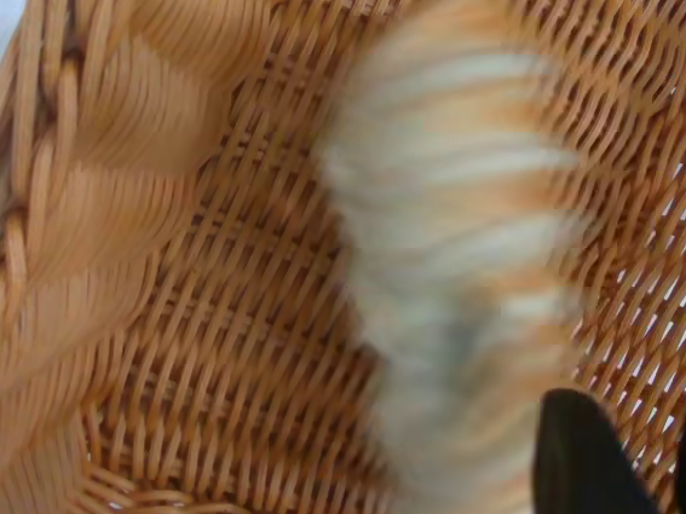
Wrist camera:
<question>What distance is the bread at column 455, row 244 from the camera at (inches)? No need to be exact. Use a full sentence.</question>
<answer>The bread at column 455, row 244 appears at a camera distance of 6 in.</answer>
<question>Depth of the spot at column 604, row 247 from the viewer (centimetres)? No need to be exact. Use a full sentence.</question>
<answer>From where the picture was taken, the spot at column 604, row 247 is about 24 cm away.</answer>
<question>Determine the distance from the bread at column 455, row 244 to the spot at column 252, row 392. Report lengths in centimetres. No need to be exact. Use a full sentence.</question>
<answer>The real-world distance between the bread at column 455, row 244 and the spot at column 252, row 392 is approximately 9 cm.</answer>
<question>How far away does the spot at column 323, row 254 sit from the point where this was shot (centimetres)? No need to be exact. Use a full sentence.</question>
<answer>Looking through the camera, the spot at column 323, row 254 is about 22 cm away.</answer>
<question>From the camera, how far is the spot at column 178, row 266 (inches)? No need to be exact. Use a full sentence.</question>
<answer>Looking through the camera, the spot at column 178, row 266 is about 8 in away.</answer>
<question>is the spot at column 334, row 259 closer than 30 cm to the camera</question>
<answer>yes</answer>
